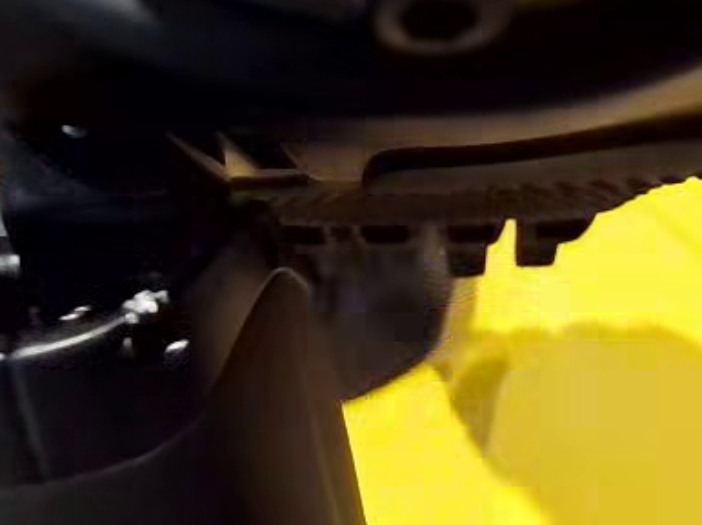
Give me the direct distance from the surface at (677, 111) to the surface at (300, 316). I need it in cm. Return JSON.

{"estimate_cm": 4}

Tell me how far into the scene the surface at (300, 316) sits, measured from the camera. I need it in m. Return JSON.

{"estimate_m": 0.06}

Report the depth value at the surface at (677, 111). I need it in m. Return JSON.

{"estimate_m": 0.05}

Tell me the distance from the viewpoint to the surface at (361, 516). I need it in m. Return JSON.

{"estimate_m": 0.07}

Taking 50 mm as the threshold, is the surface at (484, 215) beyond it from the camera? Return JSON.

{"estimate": true}

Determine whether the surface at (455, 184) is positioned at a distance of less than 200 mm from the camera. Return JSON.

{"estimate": true}

